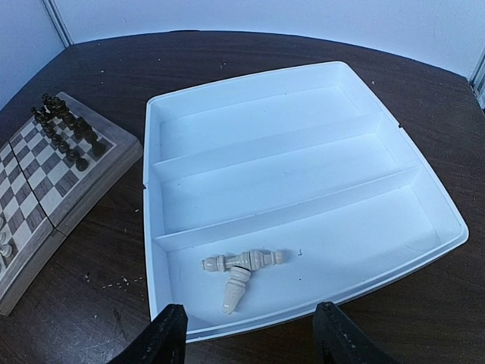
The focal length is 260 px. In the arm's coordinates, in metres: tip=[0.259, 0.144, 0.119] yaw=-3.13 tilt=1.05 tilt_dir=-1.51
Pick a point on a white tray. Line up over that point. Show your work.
White tray: at (289, 159)
Where the gripper would land: (261, 327)
Offset right in the picture: about 0.034 m
Offset up in the picture: about 0.167 m
Picture right, in the arm's axes = (cos(yaw), sin(yaw)) = (cos(-3.13), sin(-3.13)) = (-1.000, -0.012)
Picture up, in the arm's axes = (-sin(yaw), cos(yaw)) = (0.012, -1.000)
Move = offset right * picture right + offset up * picture up = 0.034 * (-1.000, -0.012) + 0.167 * (0.012, -1.000) = (-0.032, -0.167) m
Target = tip + move = (0.259, 0.144) + (-0.032, -0.167) = (0.227, -0.023) m
Distance to move = sqrt((-0.032)^2 + (-0.167)^2) = 0.170 m
Lined up before moving (within 0.02 m)? 0.170 >= 0.02, so no
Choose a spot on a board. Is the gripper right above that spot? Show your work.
Board: at (48, 196)
Where the gripper would land: (261, 327)
Offset right in the picture: about -0.250 m
Offset up in the picture: about 0.120 m
Picture right, in the arm's axes = (cos(yaw), sin(yaw)) = (cos(-3.13), sin(-3.13)) = (-1.000, -0.012)
Picture up, in the arm's axes = (-sin(yaw), cos(yaw)) = (0.012, -1.000)
Move = offset right * picture right + offset up * picture up = -0.250 * (-1.000, -0.012) + 0.120 * (0.012, -1.000) = (0.251, -0.117) m
Target = tip + move = (0.259, 0.144) + (0.251, -0.117) = (0.510, 0.027) m
Distance to move = sqrt(0.251^2 + (-0.117)^2) = 0.277 m
Lined up (within 0.02 m)? 0.277 >= 0.02, so no
